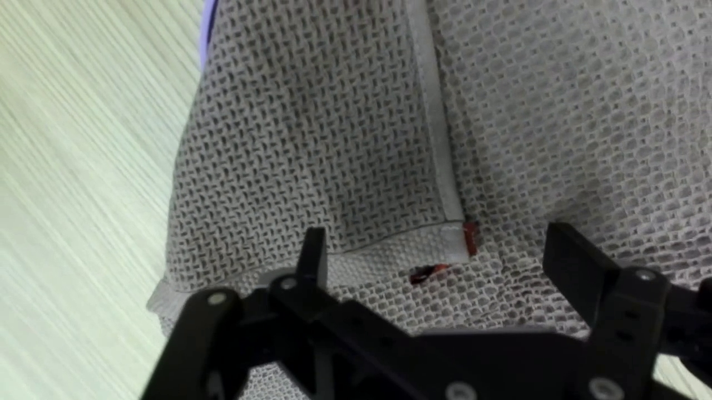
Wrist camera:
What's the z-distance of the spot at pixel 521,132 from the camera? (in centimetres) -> 15.2 centimetres
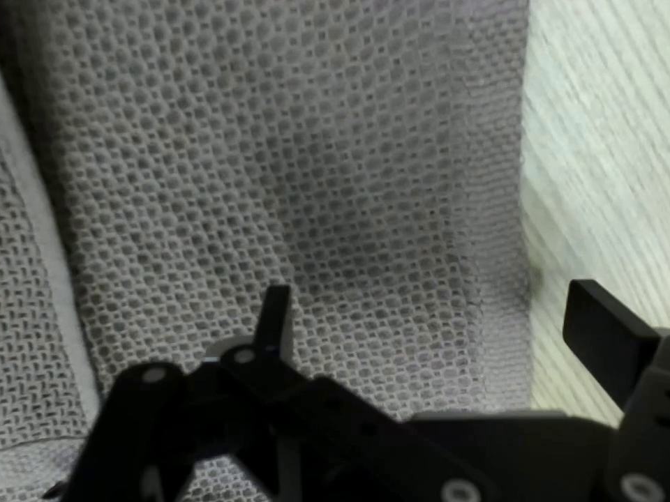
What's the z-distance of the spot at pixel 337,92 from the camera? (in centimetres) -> 14.8 centimetres
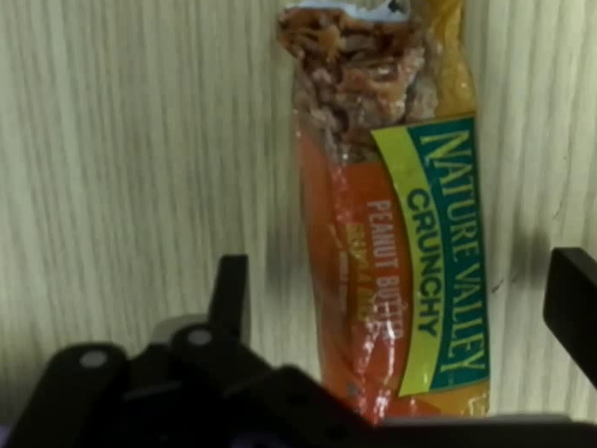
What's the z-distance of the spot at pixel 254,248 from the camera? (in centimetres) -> 17.4 centimetres
